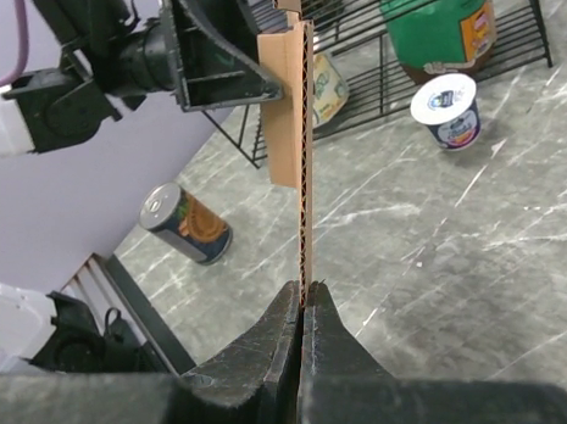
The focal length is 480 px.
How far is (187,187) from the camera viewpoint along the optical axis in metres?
0.839

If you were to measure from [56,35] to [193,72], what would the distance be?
12.9 centimetres

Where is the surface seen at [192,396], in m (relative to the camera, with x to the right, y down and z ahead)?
(-0.007, 0.015, 0.039)

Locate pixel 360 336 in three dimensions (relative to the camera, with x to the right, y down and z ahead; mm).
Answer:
(80, 131, 492)

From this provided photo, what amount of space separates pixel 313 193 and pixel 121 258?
38.0 cm

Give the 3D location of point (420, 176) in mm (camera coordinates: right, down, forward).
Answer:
(163, -43, 563)

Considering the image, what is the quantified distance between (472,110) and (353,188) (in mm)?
176

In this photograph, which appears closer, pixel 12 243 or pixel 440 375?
pixel 440 375

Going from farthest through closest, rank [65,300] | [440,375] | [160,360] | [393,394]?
[160,360], [65,300], [440,375], [393,394]

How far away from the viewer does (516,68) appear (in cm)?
56.9

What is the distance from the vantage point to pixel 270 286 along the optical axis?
605mm

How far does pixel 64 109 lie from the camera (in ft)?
1.439

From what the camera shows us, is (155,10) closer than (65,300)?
No

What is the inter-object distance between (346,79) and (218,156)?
0.252m

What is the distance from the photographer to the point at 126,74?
0.453 metres

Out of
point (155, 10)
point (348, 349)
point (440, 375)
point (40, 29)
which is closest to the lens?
point (348, 349)

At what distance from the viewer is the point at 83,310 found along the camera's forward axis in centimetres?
60.6

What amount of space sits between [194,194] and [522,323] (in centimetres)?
55.8

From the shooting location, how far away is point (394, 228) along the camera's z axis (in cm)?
54.3

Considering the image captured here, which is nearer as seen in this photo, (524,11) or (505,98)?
(505,98)

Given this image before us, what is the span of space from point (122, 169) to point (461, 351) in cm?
65.2

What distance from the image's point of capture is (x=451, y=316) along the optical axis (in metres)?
0.447

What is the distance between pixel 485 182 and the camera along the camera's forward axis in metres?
0.507
